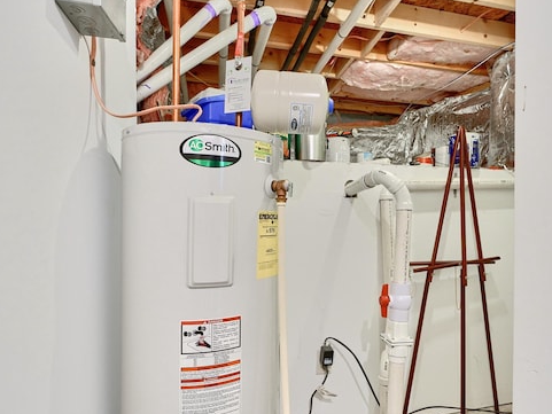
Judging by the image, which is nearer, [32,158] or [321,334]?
[32,158]

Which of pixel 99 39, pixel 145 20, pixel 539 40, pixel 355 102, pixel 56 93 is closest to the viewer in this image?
pixel 539 40

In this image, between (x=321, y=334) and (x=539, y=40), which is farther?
(x=321, y=334)

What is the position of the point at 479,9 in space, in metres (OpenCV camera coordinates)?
(1.24, -1.21, 1.94)

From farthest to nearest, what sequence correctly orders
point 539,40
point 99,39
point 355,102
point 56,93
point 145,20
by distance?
point 355,102
point 145,20
point 99,39
point 56,93
point 539,40

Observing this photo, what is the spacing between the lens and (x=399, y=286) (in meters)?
1.32

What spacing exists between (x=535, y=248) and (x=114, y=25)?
1.11 meters

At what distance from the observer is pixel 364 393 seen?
5.86ft

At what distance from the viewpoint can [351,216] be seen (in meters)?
1.79

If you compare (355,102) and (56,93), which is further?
(355,102)

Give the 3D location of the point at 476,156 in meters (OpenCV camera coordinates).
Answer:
(1.25, -0.31, 1.95)

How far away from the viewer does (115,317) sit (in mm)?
1075

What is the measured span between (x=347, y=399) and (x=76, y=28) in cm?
196

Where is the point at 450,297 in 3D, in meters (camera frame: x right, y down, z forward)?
(1.06, 0.55, 1.91)

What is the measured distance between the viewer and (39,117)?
755 mm

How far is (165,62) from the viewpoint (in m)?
1.44

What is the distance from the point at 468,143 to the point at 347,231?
37.8 inches

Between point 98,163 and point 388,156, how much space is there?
2365 mm

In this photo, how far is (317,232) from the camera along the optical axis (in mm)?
1759

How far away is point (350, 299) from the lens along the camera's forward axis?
5.85ft

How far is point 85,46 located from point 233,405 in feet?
3.43

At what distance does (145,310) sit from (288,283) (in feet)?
3.12

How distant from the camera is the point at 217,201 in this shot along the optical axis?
867mm
